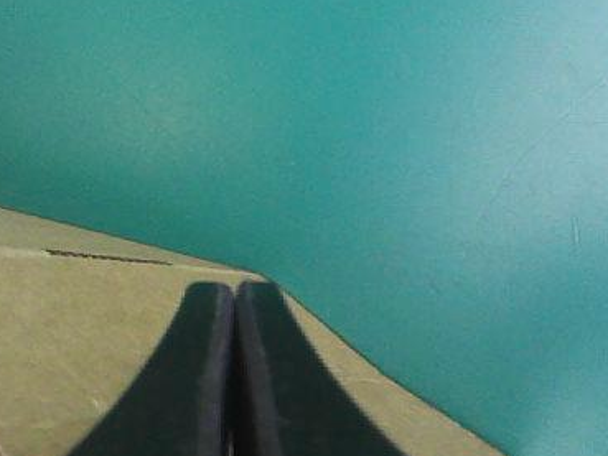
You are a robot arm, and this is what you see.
Using depth, how far is the spot at pixel (163, 107) from the worktop @ (178, 99)?
0.7 centimeters.
Using depth, how far is the spot at pixel (323, 56) from the spot at pixel (381, 376)?
11.0 centimeters.
Using depth, how far is the spot at pixel (249, 88) from the spot at pixel (602, 307)?
13.6 centimeters.
Using depth, how far is the spot at pixel (140, 157) from the spot at pixel (312, 168)?
7.2 centimeters.
depth of the worktop @ (178, 99)
30.8 centimeters.
The spot at pixel (602, 307) is how far from the camera?
25.5 centimeters.
How much distance separates the camera from the spot at pixel (140, 157)?
31.5 centimeters.
From this vantage point, how far off is the spot at pixel (323, 56)?
28.7 centimeters.
